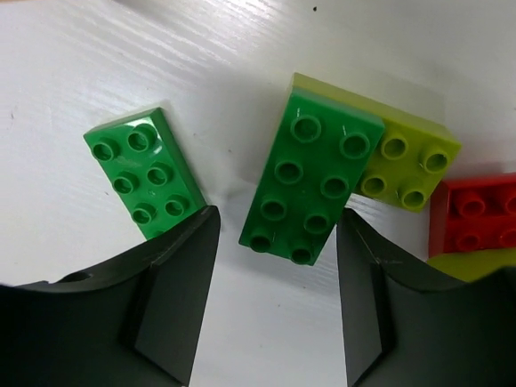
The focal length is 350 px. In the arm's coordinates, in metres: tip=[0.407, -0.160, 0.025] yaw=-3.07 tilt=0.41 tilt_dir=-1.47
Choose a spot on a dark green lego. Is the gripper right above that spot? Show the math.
Dark green lego: at (302, 177)
Where the gripper would land: (270, 215)
Error right in the picture: about 0.013 m
Error up in the picture: about 0.028 m
Picture right, in the arm's axes = (cos(yaw), sin(yaw)) = (cos(-3.07), sin(-3.07)) = (-0.997, -0.072)
Picture up, in the arm's axes = (-sin(yaw), cos(yaw)) = (0.072, -0.997)
Move = error right * picture right + error up * picture up = 0.013 * (-0.997, -0.072) + 0.028 * (0.072, -0.997) = (-0.011, -0.029) m
New position = tip + move = (0.407, -0.160) + (-0.011, -0.029) = (0.396, -0.189) m
Distance to move = sqrt((-0.011)^2 + (-0.029)^2) = 0.031 m
Lined up (within 0.02 m)? 0.031 >= 0.02, so no
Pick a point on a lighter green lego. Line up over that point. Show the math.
Lighter green lego: at (142, 173)
Where the gripper would land: (270, 215)
Error right in the picture: about -0.053 m
Error up in the picture: about 0.018 m
Picture right, in the arm's axes = (cos(yaw), sin(yaw)) = (cos(-3.07), sin(-3.07)) = (-0.997, -0.072)
Picture up, in the arm's axes = (-sin(yaw), cos(yaw)) = (0.072, -0.997)
Move = error right * picture right + error up * picture up = -0.053 * (-0.997, -0.072) + 0.018 * (0.072, -0.997) = (0.054, -0.014) m
New position = tip + move = (0.407, -0.160) + (0.054, -0.014) = (0.461, -0.174) m
Distance to move = sqrt(0.054^2 + (-0.014)^2) = 0.056 m
Lined up before the move (within 0.02 m)? 0.056 >= 0.02, so no
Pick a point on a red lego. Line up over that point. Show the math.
Red lego: at (479, 213)
Where the gripper would land: (270, 215)
Error right in the picture: about 0.080 m
Error up in the picture: about 0.011 m
Picture right, in the arm's axes = (cos(yaw), sin(yaw)) = (cos(-3.07), sin(-3.07)) = (-0.997, -0.072)
Picture up, in the arm's axes = (-sin(yaw), cos(yaw)) = (0.072, -0.997)
Move = error right * picture right + error up * picture up = 0.080 * (-0.997, -0.072) + 0.011 * (0.072, -0.997) = (-0.079, -0.017) m
New position = tip + move = (0.407, -0.160) + (-0.079, -0.017) = (0.328, -0.177) m
Distance to move = sqrt((-0.079)^2 + (-0.017)^2) = 0.081 m
Lined up before the move (within 0.02 m)? 0.081 >= 0.02, so no
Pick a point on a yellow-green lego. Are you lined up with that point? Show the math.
Yellow-green lego: at (414, 160)
Where the gripper would land: (270, 215)
Error right in the picture: about 0.052 m
Error up in the picture: about 0.032 m
Picture right, in the arm's axes = (cos(yaw), sin(yaw)) = (cos(-3.07), sin(-3.07)) = (-0.997, -0.072)
Picture up, in the arm's axes = (-sin(yaw), cos(yaw)) = (0.072, -0.997)
Move = error right * picture right + error up * picture up = 0.052 * (-0.997, -0.072) + 0.032 * (0.072, -0.997) = (-0.050, -0.036) m
New position = tip + move = (0.407, -0.160) + (-0.050, -0.036) = (0.357, -0.196) m
Distance to move = sqrt((-0.050)^2 + (-0.036)^2) = 0.062 m
Lined up (within 0.02 m)? 0.062 >= 0.02, so no
